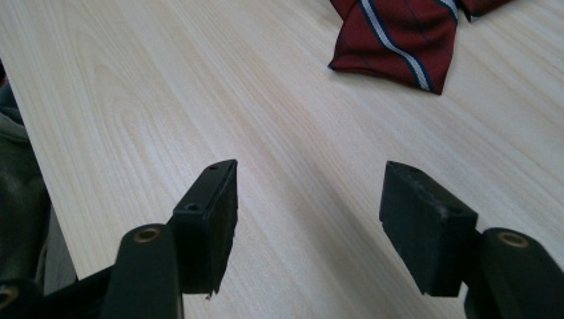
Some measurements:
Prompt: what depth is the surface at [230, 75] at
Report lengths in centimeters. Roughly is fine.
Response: 18 centimeters.

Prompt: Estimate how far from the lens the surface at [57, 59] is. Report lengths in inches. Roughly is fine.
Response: 9 inches.

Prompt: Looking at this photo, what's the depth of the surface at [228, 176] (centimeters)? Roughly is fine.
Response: 9 centimeters.

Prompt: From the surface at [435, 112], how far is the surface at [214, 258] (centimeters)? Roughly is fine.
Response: 13 centimeters.

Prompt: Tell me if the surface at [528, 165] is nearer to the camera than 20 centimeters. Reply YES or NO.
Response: YES.

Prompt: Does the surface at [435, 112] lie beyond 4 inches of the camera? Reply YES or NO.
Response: YES.

